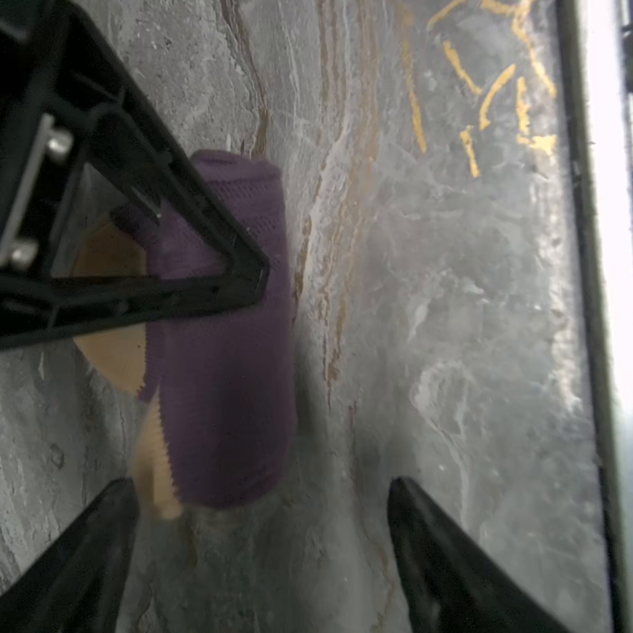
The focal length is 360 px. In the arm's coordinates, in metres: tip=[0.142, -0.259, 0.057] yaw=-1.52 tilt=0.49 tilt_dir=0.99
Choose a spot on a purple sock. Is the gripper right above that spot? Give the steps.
Purple sock: at (226, 358)
Where the gripper would land: (315, 409)
Error right in the image ≈ -0.019 m
Error up in the image ≈ 0.030 m
Image right, in the arm's axes = (cos(yaw), sin(yaw)) = (cos(-1.52), sin(-1.52)) = (0.051, -0.999)
Image up, in the arm's axes = (-sin(yaw), cos(yaw)) = (0.999, 0.051)
Move = error right × image right + error up × image up = -0.019 × (0.051, -0.999) + 0.030 × (0.999, 0.051) = (0.029, 0.021) m
New position = tip + move = (0.142, -0.259) + (0.029, 0.021) = (0.171, -0.238) m
Length of the move = √(0.029² + 0.021²) = 0.036 m
Lined up (within 0.02 m)? 0.036 ≥ 0.02, so no
